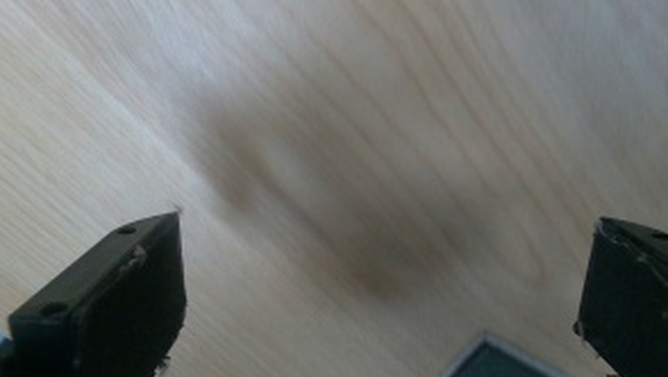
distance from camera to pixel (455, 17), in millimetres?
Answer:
Around 104 mm
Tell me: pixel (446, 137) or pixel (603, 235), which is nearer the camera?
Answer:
Pixel (603, 235)
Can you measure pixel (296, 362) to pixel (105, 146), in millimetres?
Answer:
Around 75 mm
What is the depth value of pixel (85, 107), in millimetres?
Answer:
Around 114 mm
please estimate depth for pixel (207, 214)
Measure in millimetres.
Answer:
Around 122 mm
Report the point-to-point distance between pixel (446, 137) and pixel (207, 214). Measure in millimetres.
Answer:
Around 60 mm
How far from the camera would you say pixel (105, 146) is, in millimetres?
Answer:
Around 117 mm
